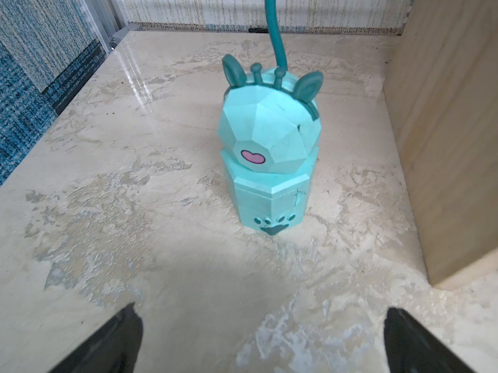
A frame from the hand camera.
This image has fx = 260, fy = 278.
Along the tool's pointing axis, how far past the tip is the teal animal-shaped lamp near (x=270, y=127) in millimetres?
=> 60
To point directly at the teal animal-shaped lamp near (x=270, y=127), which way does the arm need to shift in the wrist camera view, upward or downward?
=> up
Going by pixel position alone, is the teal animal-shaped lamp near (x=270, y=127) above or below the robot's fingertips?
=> above
